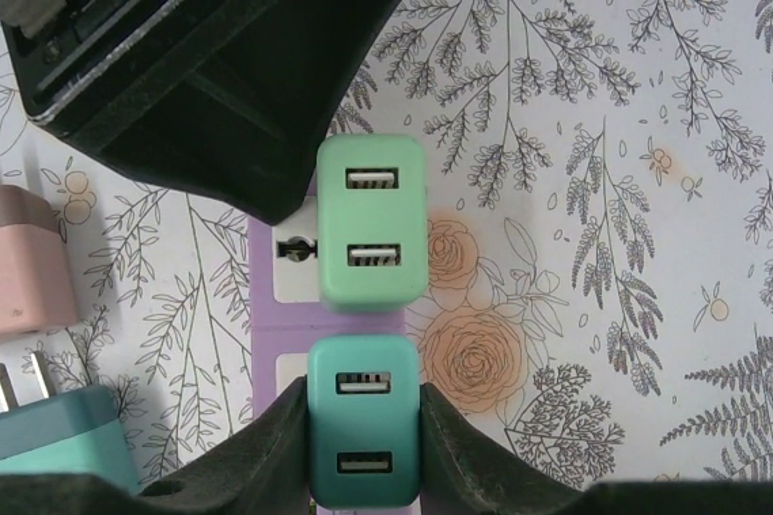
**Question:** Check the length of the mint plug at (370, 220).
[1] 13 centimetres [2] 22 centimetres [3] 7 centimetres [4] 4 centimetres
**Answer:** 4

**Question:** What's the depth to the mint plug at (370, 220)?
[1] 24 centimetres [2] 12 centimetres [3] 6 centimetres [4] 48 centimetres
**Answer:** 2

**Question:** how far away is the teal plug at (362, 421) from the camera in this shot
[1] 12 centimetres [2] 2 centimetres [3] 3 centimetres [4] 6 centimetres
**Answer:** 1

